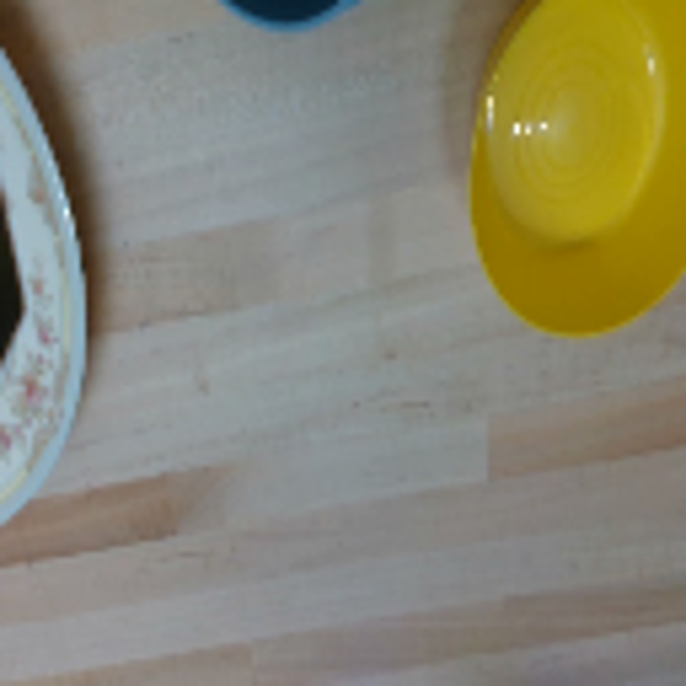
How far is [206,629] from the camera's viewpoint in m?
0.407

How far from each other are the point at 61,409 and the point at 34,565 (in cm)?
9.4

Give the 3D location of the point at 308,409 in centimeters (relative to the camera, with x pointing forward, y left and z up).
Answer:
(36.1, 2.0, -2.8)

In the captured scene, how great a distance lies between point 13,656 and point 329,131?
31.4 centimetres

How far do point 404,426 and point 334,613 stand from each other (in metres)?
0.106

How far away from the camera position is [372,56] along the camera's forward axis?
301 millimetres

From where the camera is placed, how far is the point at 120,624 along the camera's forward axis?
40.5 cm

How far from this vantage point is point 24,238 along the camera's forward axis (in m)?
0.315

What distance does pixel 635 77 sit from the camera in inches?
12.15

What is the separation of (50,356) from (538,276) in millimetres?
242

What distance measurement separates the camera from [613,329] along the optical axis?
0.305 m

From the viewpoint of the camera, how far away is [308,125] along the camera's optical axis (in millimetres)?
310

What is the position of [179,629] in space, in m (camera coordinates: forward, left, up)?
(0.406, 0.100, -0.132)

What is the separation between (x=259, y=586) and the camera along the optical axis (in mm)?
399

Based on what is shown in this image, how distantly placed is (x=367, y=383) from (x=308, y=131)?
0.345 ft

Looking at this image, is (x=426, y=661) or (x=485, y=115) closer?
(x=485, y=115)

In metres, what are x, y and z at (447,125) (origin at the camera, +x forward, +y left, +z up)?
(0.310, -0.048, 0.075)

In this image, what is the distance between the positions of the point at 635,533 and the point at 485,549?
0.086 m

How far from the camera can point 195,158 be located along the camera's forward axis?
12.43 inches
